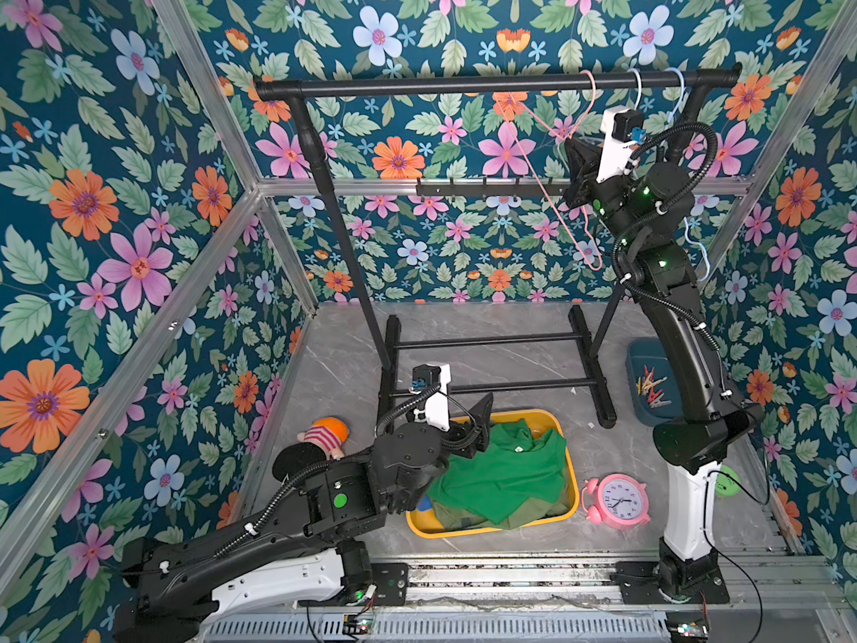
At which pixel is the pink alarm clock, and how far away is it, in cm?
(608, 501), 83.1 cm
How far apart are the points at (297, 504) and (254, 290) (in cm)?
72.8
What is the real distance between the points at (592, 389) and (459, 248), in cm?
53.0
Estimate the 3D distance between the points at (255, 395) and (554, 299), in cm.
88.8
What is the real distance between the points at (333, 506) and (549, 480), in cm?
46.6
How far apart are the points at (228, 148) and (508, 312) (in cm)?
81.4
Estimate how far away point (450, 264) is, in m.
1.160
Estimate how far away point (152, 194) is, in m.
0.682
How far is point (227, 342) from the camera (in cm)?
88.3
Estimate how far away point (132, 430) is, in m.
0.648
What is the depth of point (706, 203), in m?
1.007
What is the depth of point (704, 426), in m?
0.489
